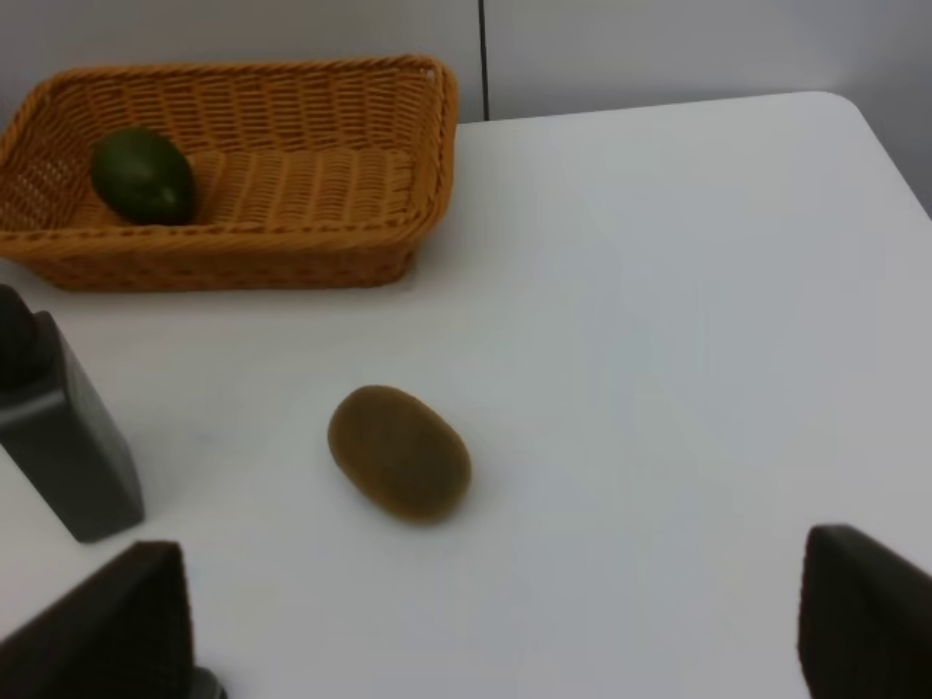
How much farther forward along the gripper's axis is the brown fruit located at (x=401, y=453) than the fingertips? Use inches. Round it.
About 11 in.
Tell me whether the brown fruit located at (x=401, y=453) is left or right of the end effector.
Left.
